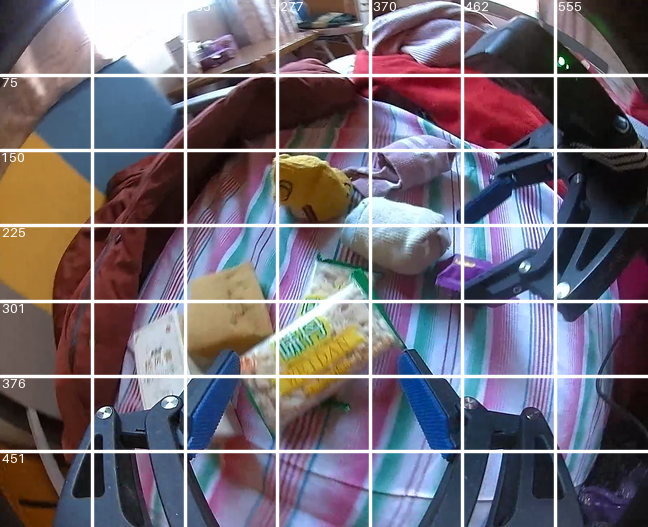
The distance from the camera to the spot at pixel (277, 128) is 11.9 inches.
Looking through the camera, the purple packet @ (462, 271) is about 5.3 inches away.
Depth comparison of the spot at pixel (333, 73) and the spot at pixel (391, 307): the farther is the spot at pixel (333, 73).
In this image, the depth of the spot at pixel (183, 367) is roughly 5.5 inches.
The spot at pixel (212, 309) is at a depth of 6.6 inches.
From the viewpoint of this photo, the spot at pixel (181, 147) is 8.9 inches away.
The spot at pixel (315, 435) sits 5.9 inches from the camera.
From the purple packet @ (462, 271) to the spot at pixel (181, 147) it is 12.0 inches.
